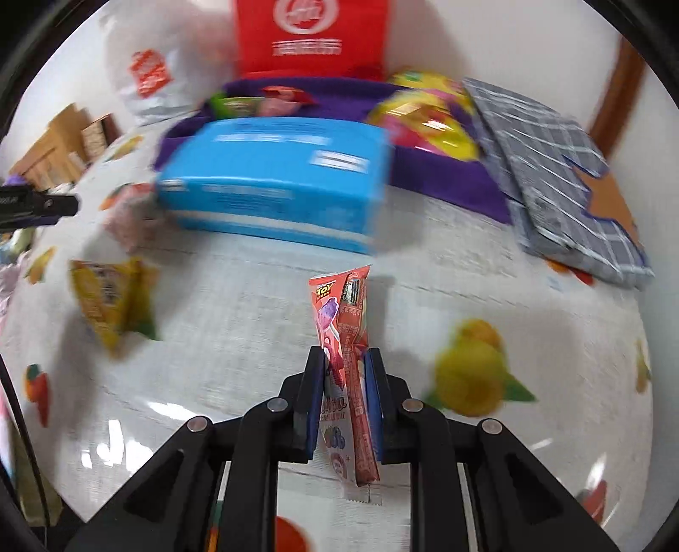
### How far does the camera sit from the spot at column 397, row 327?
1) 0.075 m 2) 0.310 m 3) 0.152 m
3

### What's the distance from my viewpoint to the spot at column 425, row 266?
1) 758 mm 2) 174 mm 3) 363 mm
2

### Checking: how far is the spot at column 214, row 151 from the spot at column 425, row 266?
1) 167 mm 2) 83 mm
1

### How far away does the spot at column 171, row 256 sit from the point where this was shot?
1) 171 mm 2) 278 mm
1

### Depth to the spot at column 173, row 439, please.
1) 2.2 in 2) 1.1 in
1

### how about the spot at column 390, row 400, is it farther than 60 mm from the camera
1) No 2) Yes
2

